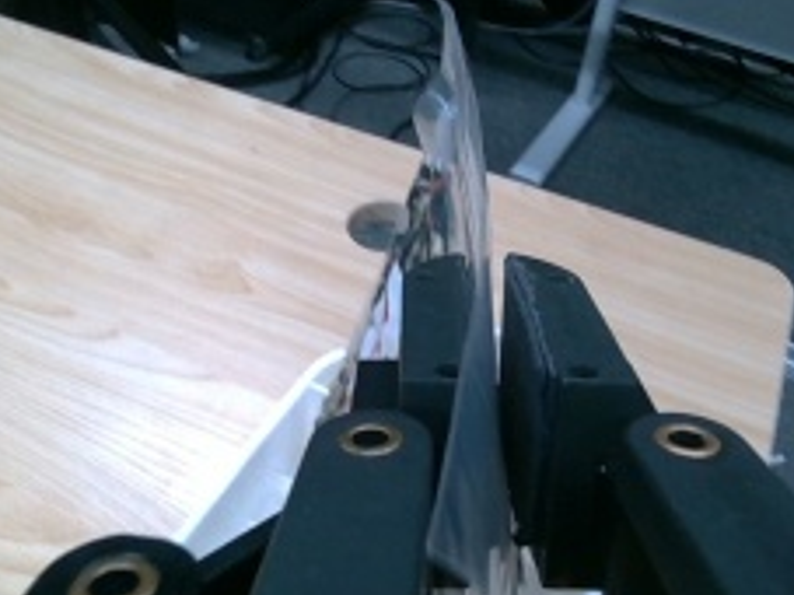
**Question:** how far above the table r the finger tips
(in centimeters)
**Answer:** Approx. 23.9 centimetres.

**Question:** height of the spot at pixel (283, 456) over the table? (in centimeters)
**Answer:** Approx. 3.3 centimetres.

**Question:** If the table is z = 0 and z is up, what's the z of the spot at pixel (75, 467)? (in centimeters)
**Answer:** Approx. 0.0 centimetres.

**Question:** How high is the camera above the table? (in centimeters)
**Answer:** Approx. 32.5 centimetres.

